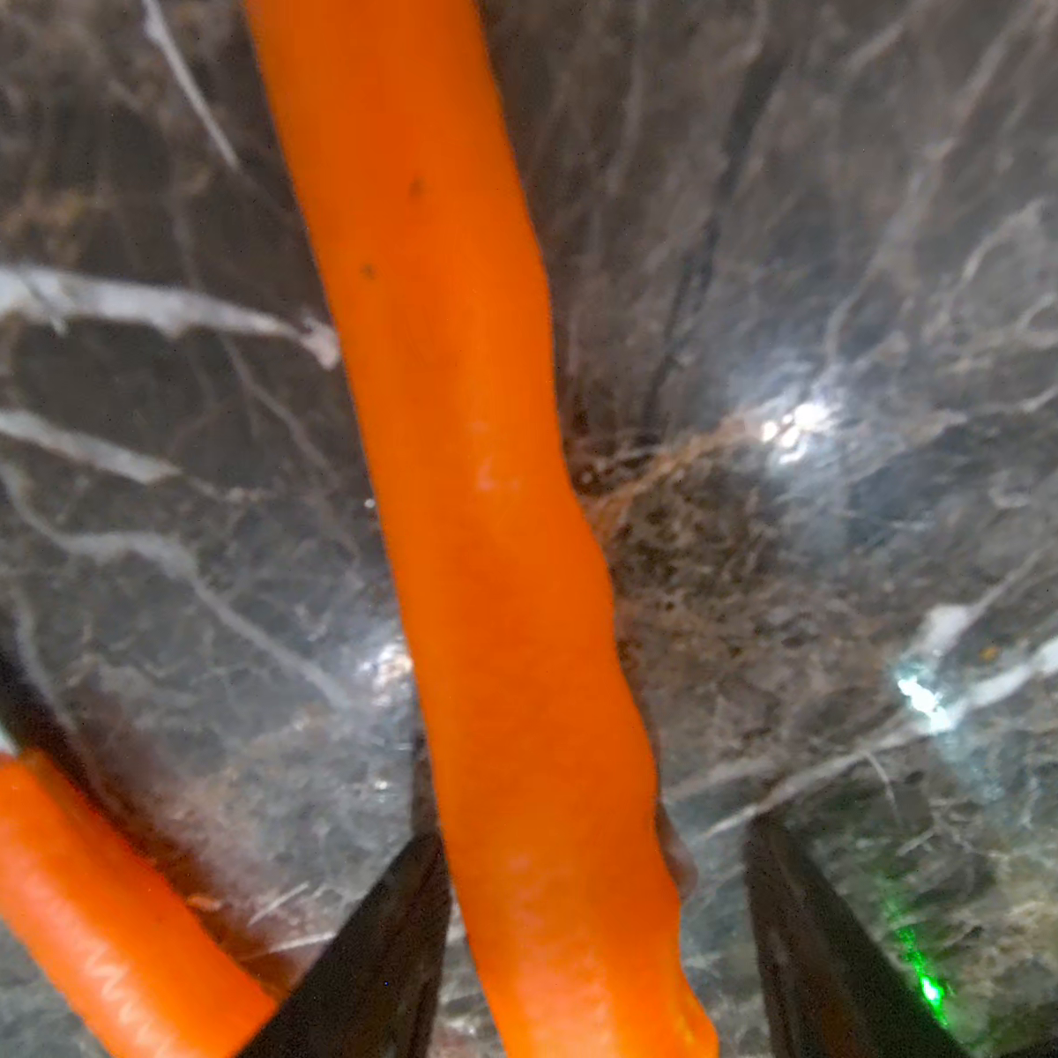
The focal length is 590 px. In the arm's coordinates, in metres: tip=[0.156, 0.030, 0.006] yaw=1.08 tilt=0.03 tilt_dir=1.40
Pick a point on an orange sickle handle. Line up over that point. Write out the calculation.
Orange sickle handle: pixel (112, 935)
Spot straight below the gripper: (604, 864)
Error right in the image ≈ -0.071 m
Error up in the image ≈ 0.001 m
Image right, in the arm's axes = (cos(yaw), sin(yaw)) = (cos(1.08), sin(1.08)) = (0.471, 0.882)
Image up, in the arm's axes = (-sin(yaw), cos(yaw)) = (-0.882, 0.471)
Move = error right × image right + error up × image up = -0.071 × (0.471, 0.882) + 0.001 × (-0.882, 0.471) = (-0.034, -0.062) m
Goal = tip + move = (0.156, 0.030) + (-0.034, -0.062) = (0.122, -0.032) m
Length of the move = √((-0.034)² + (-0.062)²) = 0.071 m
Lined up already (within 0.02 m)? 0.071 ≥ 0.02, so no
